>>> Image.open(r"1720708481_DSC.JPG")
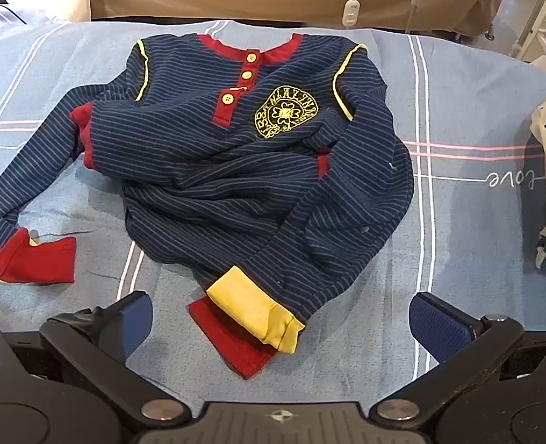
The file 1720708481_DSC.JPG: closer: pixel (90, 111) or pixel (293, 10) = pixel (90, 111)
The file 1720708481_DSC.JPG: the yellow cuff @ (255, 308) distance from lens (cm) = 33.8
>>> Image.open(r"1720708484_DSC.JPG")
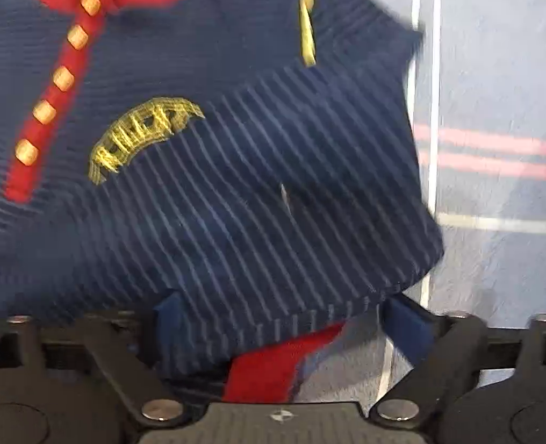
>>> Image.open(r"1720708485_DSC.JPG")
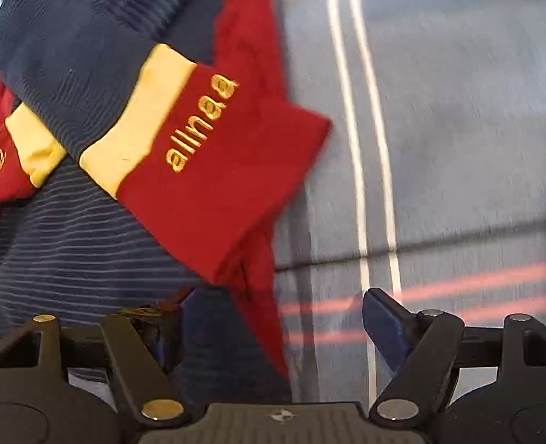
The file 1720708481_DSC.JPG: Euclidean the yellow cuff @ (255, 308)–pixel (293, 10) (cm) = 108.1
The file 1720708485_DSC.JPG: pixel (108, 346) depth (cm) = 7.7
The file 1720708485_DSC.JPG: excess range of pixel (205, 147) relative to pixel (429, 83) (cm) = 3.5
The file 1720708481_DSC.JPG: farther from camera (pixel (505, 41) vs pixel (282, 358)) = pixel (505, 41)
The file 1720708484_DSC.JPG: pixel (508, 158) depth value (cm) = 15.5
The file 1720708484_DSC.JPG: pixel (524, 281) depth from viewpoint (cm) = 13.6
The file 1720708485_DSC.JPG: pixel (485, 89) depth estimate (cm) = 16.2
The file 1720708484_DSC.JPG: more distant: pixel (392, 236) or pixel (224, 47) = pixel (224, 47)
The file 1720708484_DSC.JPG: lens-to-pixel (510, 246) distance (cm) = 14.2
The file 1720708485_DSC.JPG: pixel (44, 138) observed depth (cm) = 27.0
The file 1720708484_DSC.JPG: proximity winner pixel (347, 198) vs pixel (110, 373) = pixel (110, 373)
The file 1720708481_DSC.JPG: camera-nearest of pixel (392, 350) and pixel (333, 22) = pixel (392, 350)
